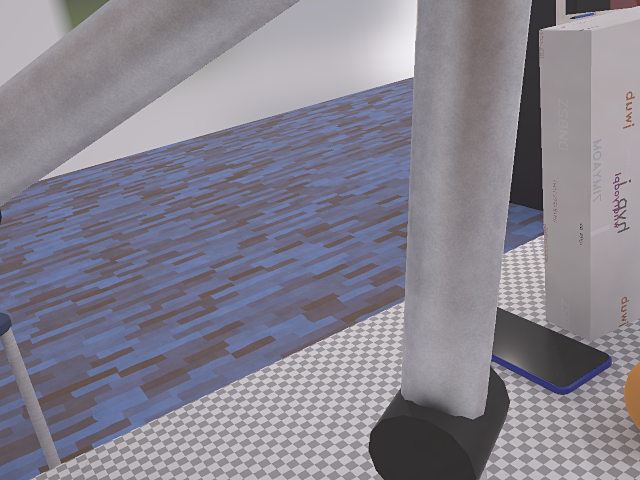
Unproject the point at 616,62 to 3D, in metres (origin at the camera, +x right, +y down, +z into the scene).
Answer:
(0.244, -0.146, 0.553)

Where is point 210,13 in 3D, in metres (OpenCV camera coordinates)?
(-0.048, -0.099, 0.293)

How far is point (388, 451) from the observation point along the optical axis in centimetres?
38.4

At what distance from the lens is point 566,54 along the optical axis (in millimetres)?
560

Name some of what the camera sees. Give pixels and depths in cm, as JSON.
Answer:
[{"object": "phone", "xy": [545, 354], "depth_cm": 61.8}]

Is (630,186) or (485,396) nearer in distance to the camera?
(485,396)

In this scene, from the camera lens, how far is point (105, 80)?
0.314m

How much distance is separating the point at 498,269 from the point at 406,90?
543.7 centimetres

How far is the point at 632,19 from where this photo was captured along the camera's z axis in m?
0.551

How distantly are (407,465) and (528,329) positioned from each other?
0.323 meters

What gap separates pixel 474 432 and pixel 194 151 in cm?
449.7

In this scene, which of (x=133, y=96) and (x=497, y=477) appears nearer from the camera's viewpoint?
(x=133, y=96)

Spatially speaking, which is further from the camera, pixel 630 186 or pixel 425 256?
pixel 630 186

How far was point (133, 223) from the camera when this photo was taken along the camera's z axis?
3.429 metres

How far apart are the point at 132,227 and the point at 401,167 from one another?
1.443m

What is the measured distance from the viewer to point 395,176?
11.478ft

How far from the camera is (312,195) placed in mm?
3414

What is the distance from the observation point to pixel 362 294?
2332 mm
